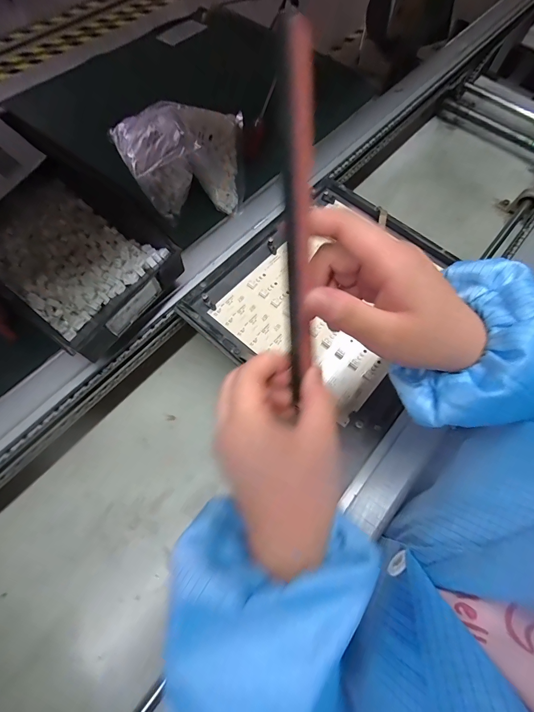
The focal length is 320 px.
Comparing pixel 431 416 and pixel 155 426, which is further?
pixel 155 426

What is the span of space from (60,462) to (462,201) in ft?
2.609

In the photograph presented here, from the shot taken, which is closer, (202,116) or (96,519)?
(96,519)

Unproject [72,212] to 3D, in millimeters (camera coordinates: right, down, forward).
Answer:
(-230, -170, 380)

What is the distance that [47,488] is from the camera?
1.313 ft

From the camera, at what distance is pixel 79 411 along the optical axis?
1.227 feet

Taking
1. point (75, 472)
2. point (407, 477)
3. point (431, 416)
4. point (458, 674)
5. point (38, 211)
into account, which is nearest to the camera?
point (458, 674)

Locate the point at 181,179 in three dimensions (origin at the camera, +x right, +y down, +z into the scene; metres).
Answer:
(-0.113, -0.233, 0.424)

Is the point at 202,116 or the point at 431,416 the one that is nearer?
the point at 431,416

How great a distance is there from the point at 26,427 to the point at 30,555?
170 millimetres

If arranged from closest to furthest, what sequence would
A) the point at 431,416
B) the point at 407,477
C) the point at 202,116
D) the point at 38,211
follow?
1. the point at 431,416
2. the point at 407,477
3. the point at 38,211
4. the point at 202,116

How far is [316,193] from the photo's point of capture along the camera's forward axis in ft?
1.523

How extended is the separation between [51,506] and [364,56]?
1044 millimetres

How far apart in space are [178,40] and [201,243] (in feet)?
1.567

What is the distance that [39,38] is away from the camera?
1678 mm

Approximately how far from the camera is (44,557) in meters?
0.378

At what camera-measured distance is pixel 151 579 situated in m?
0.378

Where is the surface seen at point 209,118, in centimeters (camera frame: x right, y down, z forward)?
(-8.4, -35.0, 47.3)

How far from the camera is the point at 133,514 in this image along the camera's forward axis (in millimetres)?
400

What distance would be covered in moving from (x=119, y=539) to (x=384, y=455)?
1.077 ft

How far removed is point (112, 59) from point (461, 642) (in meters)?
0.872

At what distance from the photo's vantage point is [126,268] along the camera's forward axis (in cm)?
35.6

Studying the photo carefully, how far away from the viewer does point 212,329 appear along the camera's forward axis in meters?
0.376
